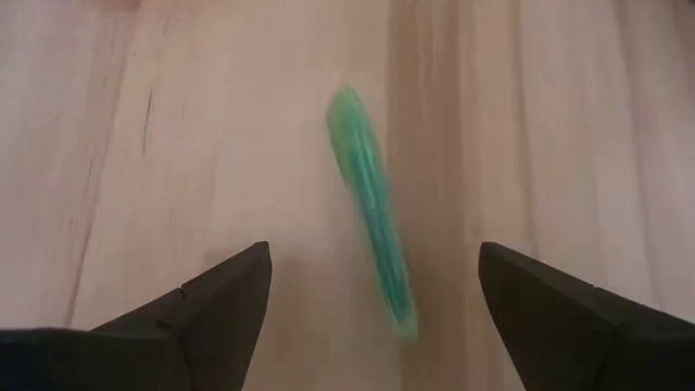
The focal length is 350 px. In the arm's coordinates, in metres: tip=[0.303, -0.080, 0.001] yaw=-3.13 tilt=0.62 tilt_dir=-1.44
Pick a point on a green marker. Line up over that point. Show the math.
Green marker: pixel (371, 206)
Spot straight below the gripper: (378, 261)
Error right in the image ≈ -0.002 m
Error up in the image ≈ 0.019 m
Image right, in the arm's axes = (cos(yaw), sin(yaw)) = (cos(-3.13), sin(-3.13)) = (-1.000, -0.012)
Image up, in the arm's axes = (-sin(yaw), cos(yaw)) = (0.012, -1.000)
Move = error right · image right + error up · image up = -0.002 · (-1.000, -0.012) + 0.019 · (0.012, -1.000) = (0.002, -0.019) m
New position = tip + move = (0.303, -0.080) + (0.002, -0.019) = (0.305, -0.099) m
Length of the move = √(0.002² + (-0.019)²) = 0.019 m
Lined up to begin with (within 0.02 m)? 0.019 < 0.02, so yes
